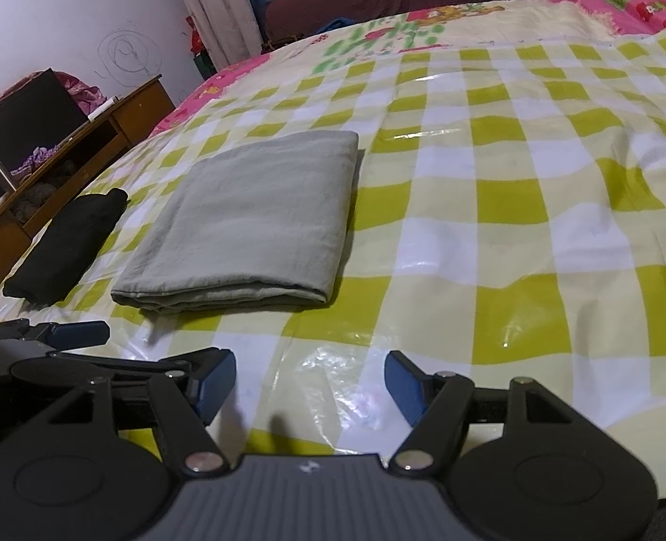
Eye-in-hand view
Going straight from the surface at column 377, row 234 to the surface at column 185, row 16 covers 2.817 metres.
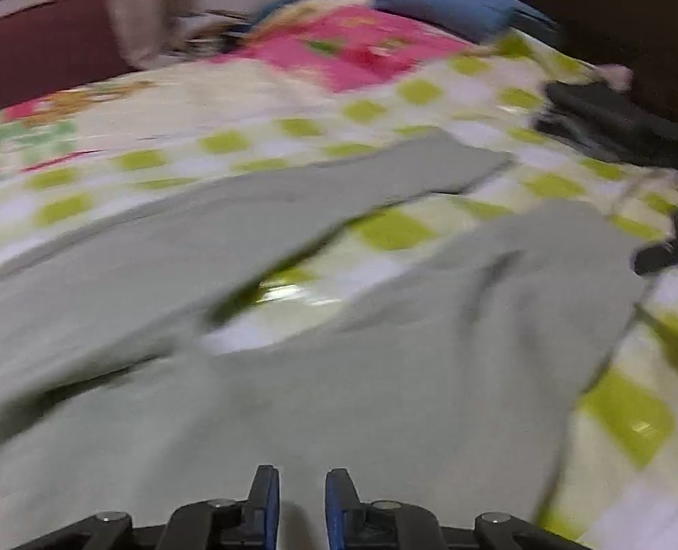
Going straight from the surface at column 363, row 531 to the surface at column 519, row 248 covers 0.314 metres.
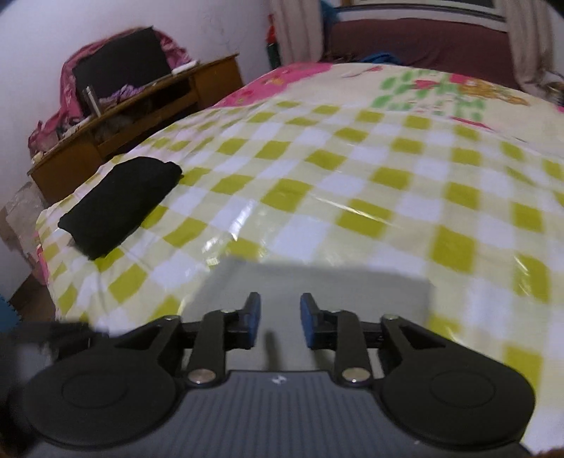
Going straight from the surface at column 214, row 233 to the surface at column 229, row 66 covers 1.450 metres.
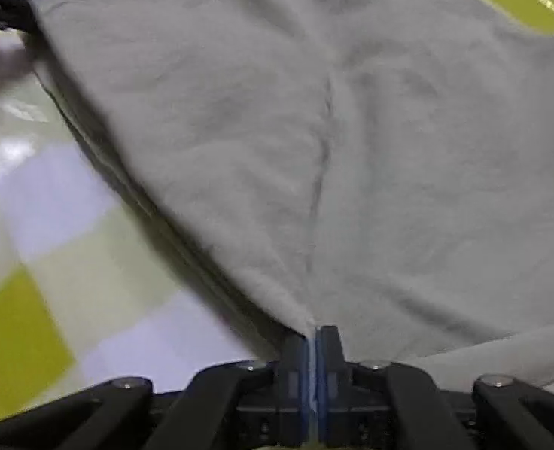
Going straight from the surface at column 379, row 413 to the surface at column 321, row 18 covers 0.232 metres.
